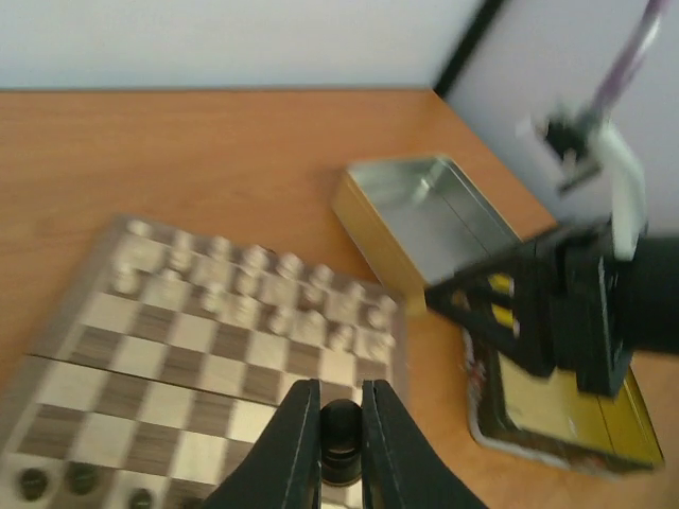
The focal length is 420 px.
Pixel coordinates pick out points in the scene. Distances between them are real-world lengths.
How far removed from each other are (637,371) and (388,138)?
0.468 metres

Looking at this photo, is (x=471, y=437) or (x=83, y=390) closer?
(x=83, y=390)

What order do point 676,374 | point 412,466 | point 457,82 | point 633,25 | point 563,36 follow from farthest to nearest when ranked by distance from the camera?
point 457,82 → point 563,36 → point 633,25 → point 676,374 → point 412,466

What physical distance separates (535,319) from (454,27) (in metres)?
0.744

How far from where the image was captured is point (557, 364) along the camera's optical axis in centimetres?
18.4

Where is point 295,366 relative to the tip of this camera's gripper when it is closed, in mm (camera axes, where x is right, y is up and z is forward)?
(-35, -56, 246)

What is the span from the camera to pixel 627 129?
0.633m

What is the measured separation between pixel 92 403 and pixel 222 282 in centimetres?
13.3

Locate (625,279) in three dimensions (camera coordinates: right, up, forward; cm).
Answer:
(12.3, -1.0, 17.5)

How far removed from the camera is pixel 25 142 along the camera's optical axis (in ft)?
1.363

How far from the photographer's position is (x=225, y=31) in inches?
21.60

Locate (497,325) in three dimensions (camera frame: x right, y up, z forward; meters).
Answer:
(0.086, -0.037, 0.221)

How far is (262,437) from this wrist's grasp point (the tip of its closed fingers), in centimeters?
3.3

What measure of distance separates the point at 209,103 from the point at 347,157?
200 millimetres

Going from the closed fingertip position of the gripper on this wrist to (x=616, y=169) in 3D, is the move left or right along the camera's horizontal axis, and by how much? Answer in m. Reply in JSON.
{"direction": "right", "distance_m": 0.115}

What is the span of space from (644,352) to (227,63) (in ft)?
1.950

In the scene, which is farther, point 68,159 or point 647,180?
point 647,180

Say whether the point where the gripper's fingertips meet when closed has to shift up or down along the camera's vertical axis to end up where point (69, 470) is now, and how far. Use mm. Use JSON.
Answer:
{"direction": "down", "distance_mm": 95}

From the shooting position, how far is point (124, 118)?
48.5 cm

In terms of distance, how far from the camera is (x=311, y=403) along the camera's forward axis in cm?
7.8

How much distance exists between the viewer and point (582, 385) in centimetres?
17.4

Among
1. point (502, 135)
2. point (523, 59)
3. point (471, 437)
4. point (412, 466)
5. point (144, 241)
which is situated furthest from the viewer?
point (502, 135)

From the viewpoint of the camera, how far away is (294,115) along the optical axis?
60.7 centimetres

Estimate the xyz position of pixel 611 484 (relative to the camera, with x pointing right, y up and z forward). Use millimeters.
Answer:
(273, -226, 406)

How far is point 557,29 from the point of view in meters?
0.681

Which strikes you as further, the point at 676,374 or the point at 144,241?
the point at 676,374

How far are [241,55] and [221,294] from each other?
39.8cm
